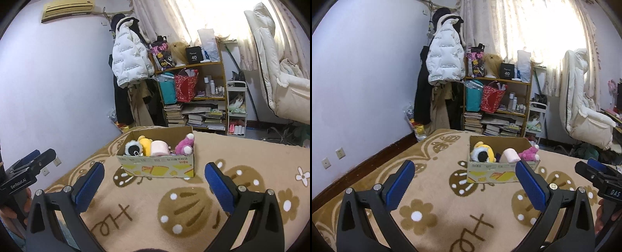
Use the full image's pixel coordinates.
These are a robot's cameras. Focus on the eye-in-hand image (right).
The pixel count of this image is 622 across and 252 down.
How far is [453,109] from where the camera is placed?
1.424 m

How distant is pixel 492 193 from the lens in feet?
1.141

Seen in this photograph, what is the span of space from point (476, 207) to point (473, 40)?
152.1 centimetres

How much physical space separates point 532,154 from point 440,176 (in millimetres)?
338

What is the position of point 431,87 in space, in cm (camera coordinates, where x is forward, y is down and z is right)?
(114.1, -40.3, -34.7)

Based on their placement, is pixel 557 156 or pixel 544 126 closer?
pixel 557 156

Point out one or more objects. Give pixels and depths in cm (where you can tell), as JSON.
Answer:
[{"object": "cream padded chair", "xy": [583, 109]}, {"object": "beige patterned blanket", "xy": [436, 186], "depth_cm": 36.6}, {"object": "white puffer jacket", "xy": [446, 58], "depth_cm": 90.1}, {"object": "magenta plush", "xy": [529, 153], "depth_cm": 36.5}, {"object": "pale pink soft block", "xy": [511, 155], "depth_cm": 34.7}, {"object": "wooden shelf", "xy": [517, 82], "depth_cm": 103.3}]

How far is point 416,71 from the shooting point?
126.7cm

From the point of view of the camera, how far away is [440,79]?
918 millimetres

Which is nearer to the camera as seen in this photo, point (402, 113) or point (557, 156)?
point (557, 156)

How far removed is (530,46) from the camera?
937 mm

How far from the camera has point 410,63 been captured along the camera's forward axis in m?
1.157

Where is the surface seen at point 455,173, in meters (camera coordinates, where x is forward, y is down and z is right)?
(0.428, 0.177, -0.039)

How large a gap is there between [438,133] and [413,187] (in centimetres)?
43.7

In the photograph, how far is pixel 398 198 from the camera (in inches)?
2.65

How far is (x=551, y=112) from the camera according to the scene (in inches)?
47.00

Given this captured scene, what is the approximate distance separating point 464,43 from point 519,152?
4.294ft

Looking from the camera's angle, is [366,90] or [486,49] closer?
[366,90]
